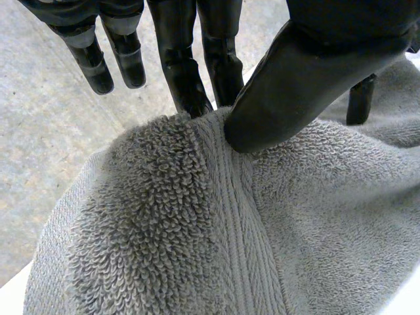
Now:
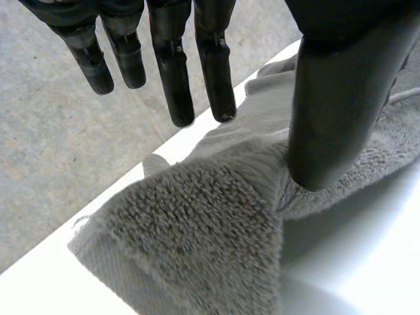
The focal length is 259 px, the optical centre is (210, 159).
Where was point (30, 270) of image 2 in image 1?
[21, 293]
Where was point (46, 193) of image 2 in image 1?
[32, 218]
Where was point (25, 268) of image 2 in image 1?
[16, 290]
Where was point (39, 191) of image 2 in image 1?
[25, 217]
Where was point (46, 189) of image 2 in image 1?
[33, 214]
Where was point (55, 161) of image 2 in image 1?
[39, 189]
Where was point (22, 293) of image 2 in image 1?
out of view
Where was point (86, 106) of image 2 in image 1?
[66, 135]
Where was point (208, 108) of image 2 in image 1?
hidden
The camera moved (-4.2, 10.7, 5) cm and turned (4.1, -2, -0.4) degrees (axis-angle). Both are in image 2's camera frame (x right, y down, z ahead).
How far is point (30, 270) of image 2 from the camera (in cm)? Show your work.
In image 1: (21, 293)
Lens distortion: small
With the camera's turn undone = (21, 293) rotated by (-4.1, 2, 0.4) degrees = (26, 312)
Disparity in y = 312 - 270 = 42 px
Pixels from centre = 312 - 159 = 153 px
Depth = (focal length · move down - pixels from centre · move ahead) / disparity = (259 · 10.7 - 153 · 5) / 42 = (2771.3 - 765) / 42 = 2006.3 / 42 = 47.8 cm
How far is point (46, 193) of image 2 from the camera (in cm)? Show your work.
In image 1: (32, 218)
Lens distortion: small
With the camera's turn undone = (32, 218) rotated by (-4.1, 2, 0.4) degrees = (41, 235)
Disparity in y = 235 - 193 = 42 px
Pixels from centre = 235 - 159 = 76 px
Depth = (focal length · move down - pixels from centre · move ahead) / disparity = (259 · 10.7 - 76 · 5) / 42 = (2771.3 - 380) / 42 = 2391.3 / 42 = 56.9 cm
